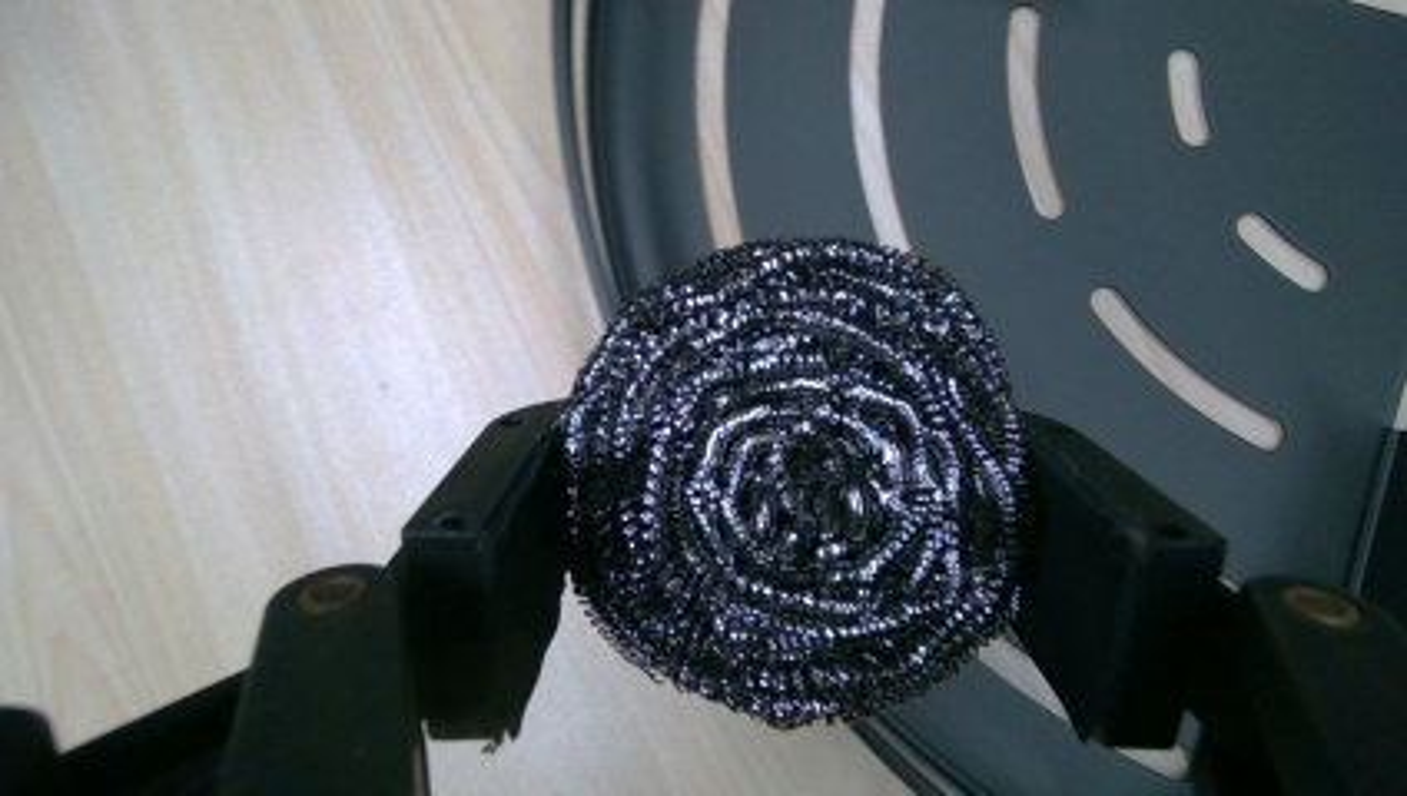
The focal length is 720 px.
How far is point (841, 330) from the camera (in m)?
0.069
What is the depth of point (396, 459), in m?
0.185
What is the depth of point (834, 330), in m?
0.069
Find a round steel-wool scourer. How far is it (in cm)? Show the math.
Location: (794, 452)
Edge pixels: (779, 245), (812, 721)
Size in pixels = √((812 − 779)² + (721 − 245)²) = 477 px
Real size ≈ 4.6 cm
Depth = focal length × real size / size in pixels = 720 × 4.6 / 477 = 6.9 cm
